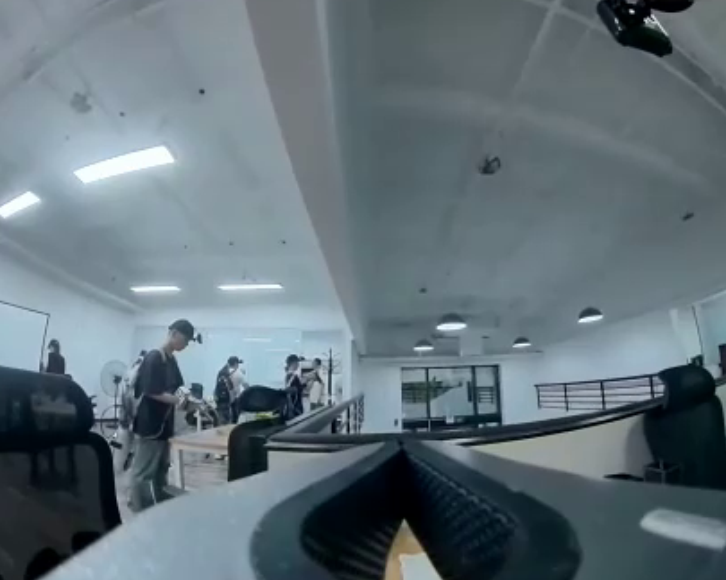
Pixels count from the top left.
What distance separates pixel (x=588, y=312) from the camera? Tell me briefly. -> Somewhere near 4.23 metres.
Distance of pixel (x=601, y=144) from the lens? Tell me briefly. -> I'd say 2.20 metres.
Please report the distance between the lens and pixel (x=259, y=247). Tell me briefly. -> Depth: 5.00 metres.
